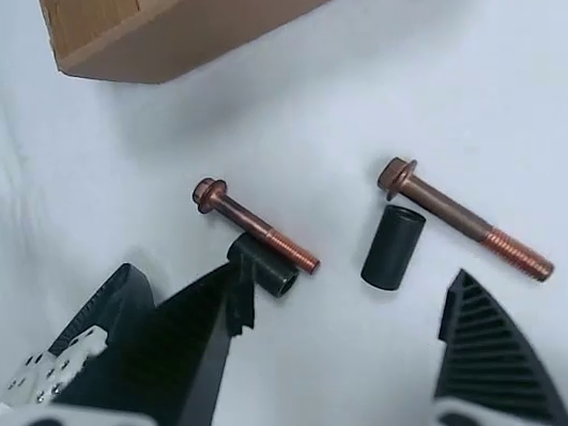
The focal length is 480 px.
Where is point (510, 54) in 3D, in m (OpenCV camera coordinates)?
(0.086, -0.060, 0.183)

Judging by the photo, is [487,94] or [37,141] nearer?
[487,94]

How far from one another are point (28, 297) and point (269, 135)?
0.733 ft

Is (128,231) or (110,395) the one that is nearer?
(110,395)

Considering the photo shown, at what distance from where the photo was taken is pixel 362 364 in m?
0.227

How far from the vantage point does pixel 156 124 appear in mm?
267

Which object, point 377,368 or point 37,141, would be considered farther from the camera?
point 37,141

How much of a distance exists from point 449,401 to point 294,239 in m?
0.156

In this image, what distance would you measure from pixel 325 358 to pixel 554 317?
102 mm

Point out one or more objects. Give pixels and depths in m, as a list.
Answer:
- loose sleeve (393, 248): 0.199 m

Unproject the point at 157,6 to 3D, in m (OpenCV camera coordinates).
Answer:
(-0.048, -0.079, 0.185)

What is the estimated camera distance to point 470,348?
0.320 ft

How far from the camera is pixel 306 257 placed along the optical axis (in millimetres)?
228

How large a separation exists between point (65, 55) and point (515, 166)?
8.08 inches

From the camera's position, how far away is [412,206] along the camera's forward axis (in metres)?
0.206

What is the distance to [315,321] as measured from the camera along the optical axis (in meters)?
0.236

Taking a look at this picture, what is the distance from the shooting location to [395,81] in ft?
0.669

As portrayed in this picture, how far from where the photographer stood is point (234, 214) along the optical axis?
0.240 m
